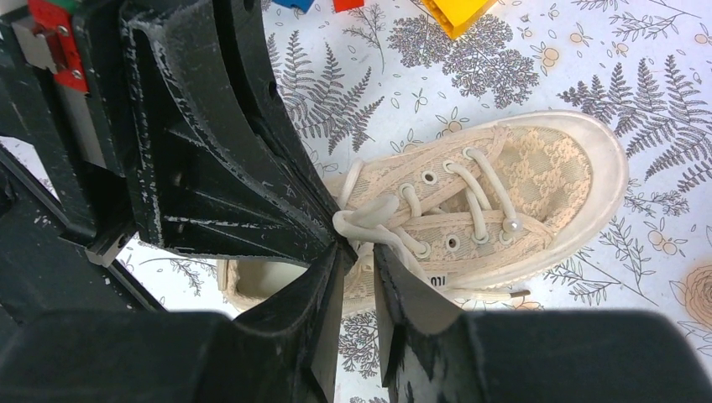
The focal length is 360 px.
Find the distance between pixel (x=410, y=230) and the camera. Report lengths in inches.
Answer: 7.4 inches
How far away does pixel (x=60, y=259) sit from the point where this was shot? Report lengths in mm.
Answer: 266 millimeters
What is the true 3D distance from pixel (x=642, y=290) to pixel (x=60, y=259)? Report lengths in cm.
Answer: 40.4 centimeters
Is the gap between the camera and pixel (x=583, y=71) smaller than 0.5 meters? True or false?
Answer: true
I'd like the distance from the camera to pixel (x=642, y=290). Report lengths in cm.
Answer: 23.0 centimeters
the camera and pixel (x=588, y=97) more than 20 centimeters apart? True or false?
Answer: true
